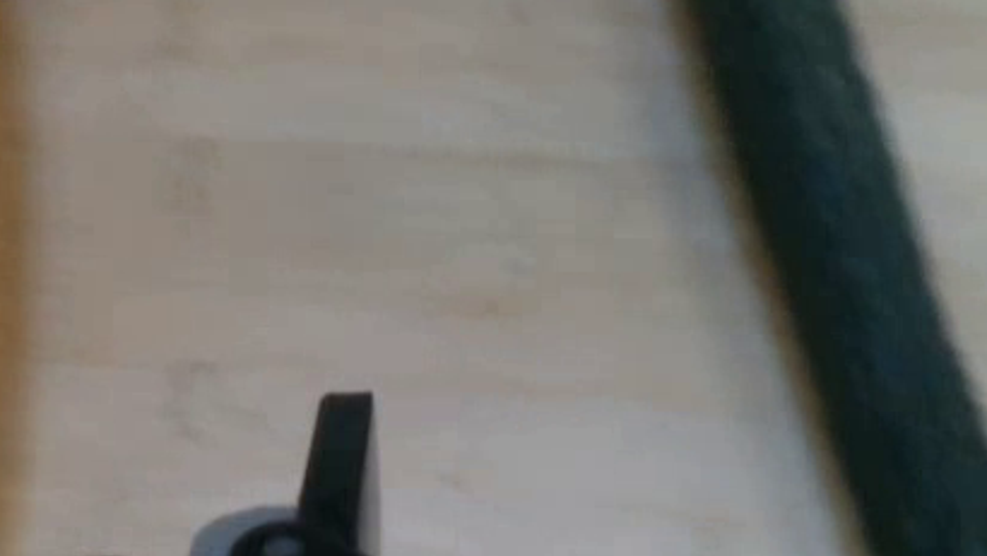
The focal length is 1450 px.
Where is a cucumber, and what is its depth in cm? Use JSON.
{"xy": [920, 470], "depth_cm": 34.1}
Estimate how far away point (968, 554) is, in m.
0.331
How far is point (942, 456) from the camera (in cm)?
34.1
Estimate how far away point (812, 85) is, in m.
0.374
